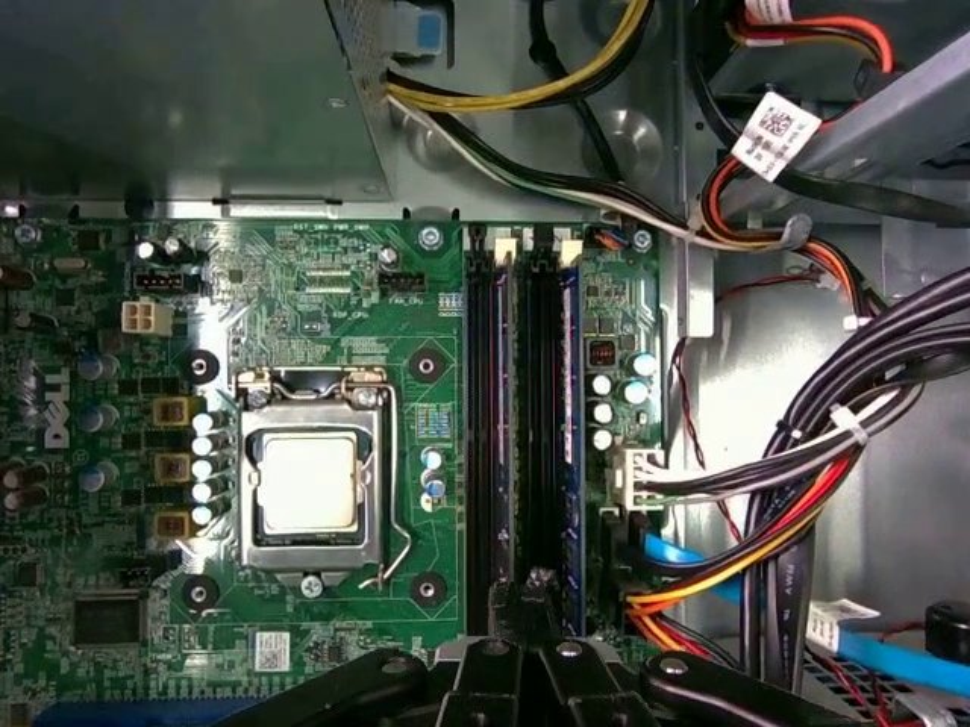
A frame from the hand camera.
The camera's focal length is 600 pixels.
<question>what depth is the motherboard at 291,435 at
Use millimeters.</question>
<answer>Approximately 194 mm.</answer>
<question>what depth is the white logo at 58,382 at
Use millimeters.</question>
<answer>Approximately 196 mm.</answer>
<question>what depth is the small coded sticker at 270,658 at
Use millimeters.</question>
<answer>Approximately 197 mm.</answer>
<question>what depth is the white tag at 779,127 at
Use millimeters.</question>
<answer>Approximately 133 mm.</answer>
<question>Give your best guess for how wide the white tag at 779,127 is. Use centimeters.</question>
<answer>About 1.3 cm across.</answer>
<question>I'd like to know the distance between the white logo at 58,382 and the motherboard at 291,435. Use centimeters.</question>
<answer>Roughly 8.0 cm.</answer>
